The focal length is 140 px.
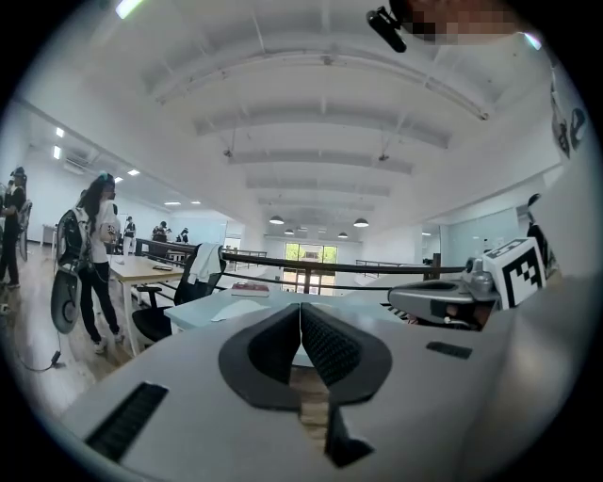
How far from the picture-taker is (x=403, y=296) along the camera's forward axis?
0.491 ft

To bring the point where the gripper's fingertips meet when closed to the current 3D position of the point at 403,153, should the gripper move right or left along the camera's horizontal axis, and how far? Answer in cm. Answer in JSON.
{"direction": "right", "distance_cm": 275.3}

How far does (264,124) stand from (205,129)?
4.770 ft

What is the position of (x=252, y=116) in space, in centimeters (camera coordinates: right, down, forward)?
(-99.3, -249.4, 227.4)

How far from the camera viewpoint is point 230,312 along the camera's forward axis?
0.629 metres

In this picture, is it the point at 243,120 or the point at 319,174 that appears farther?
the point at 319,174

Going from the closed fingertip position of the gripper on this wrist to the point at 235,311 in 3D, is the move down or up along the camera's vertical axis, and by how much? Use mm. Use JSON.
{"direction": "down", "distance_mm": 326}

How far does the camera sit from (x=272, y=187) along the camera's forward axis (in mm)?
5277

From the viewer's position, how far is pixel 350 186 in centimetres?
507.4

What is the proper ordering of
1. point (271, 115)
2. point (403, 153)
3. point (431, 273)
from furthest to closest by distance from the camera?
point (403, 153), point (271, 115), point (431, 273)

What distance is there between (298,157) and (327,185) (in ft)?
5.971

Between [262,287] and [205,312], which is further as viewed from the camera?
[262,287]

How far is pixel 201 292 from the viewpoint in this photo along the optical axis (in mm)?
1095

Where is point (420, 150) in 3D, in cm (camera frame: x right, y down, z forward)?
(305.5, -226.6, 263.8)

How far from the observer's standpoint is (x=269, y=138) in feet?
10.176

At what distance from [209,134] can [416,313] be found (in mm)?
4037

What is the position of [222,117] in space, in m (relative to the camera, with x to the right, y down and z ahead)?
(-1.652, -2.543, 2.193)

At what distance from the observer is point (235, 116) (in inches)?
87.18

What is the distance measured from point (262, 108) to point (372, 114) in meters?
2.142

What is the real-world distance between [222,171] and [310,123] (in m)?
3.014

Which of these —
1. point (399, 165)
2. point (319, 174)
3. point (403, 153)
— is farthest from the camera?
point (319, 174)

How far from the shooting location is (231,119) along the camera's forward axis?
2257mm

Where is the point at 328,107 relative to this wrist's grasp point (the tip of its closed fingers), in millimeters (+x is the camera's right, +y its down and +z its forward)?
(494, -2516, 1972)

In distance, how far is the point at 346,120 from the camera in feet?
7.209

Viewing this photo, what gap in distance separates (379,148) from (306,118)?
208.7 cm

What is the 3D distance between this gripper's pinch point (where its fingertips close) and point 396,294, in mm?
128
